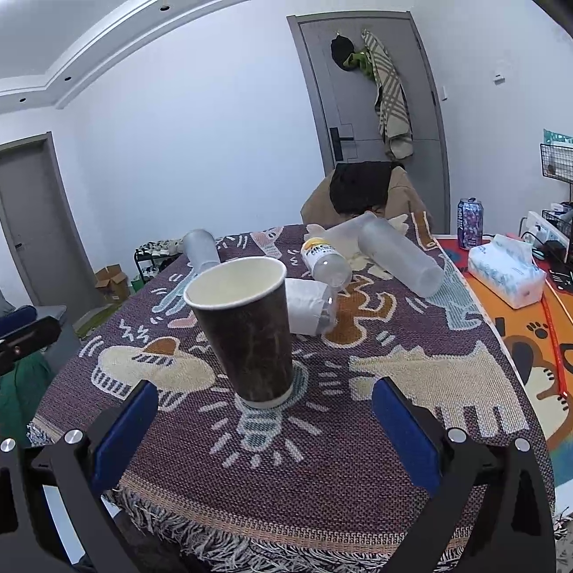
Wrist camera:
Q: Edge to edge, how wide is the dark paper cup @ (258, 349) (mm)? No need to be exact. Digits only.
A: 69
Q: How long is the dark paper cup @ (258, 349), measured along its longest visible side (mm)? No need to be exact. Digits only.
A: 139
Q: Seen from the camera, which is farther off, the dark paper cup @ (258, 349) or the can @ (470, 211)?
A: can
